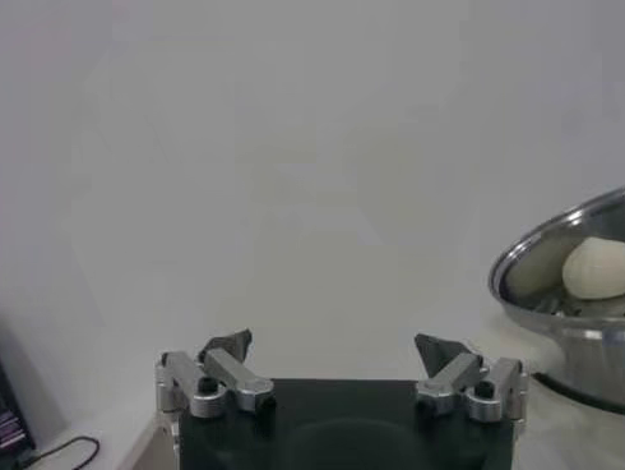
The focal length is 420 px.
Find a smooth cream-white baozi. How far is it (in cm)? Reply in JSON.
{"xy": [606, 270], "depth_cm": 41.9}
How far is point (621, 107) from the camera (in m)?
0.631
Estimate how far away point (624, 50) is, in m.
0.619
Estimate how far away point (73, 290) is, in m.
0.671
